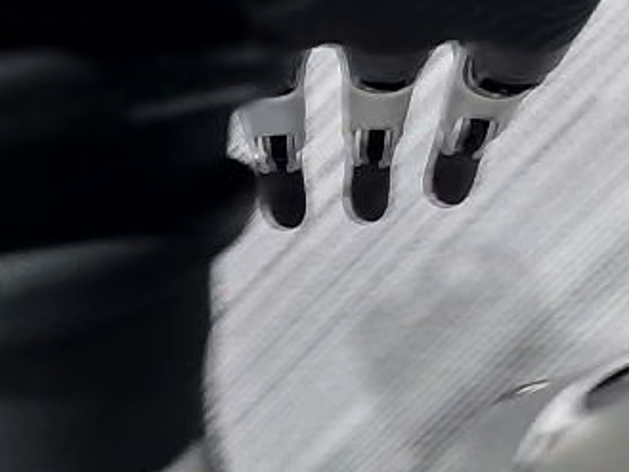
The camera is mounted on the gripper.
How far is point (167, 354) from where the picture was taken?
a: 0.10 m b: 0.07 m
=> b
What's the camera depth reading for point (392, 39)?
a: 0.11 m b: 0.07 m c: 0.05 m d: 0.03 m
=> b
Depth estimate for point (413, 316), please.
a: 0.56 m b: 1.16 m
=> a
